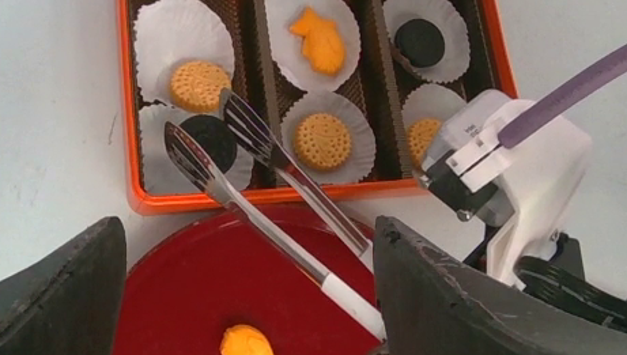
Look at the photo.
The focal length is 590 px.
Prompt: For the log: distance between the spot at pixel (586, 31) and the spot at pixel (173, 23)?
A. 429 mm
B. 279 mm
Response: A

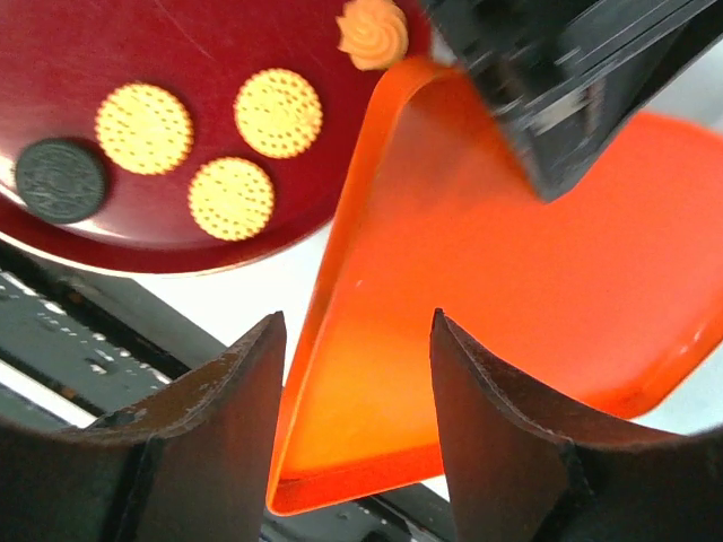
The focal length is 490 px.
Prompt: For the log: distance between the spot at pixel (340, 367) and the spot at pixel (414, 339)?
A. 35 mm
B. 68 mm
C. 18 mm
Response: A

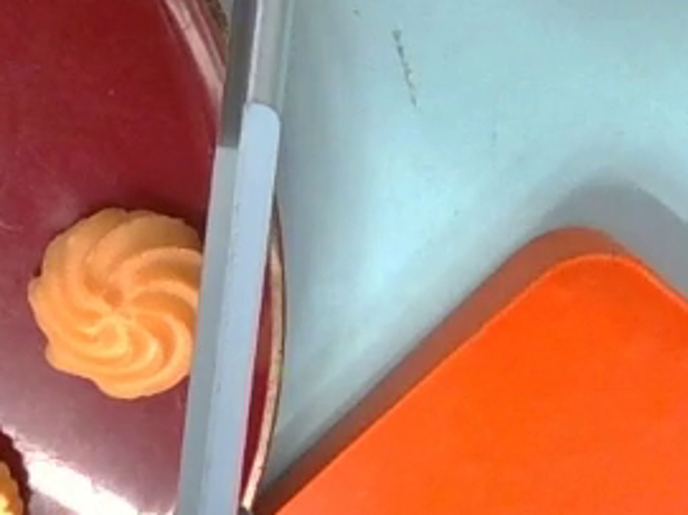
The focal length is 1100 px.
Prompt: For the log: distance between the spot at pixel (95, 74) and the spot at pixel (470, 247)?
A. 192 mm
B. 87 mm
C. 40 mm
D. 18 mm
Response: B

